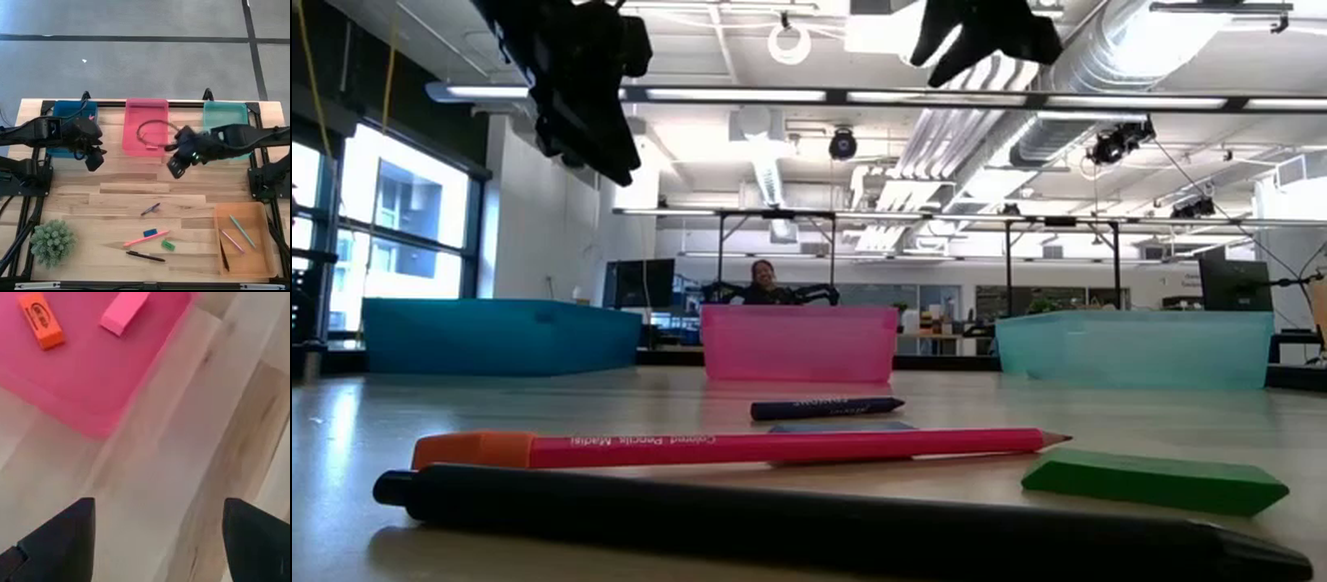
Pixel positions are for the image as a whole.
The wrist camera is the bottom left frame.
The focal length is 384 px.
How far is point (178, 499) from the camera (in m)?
0.291
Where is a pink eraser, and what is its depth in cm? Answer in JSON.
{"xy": [125, 306], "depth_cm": 32.5}
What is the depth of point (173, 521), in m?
0.286
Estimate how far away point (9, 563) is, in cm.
6.7
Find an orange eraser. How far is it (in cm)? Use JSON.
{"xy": [40, 318], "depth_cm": 31.4}
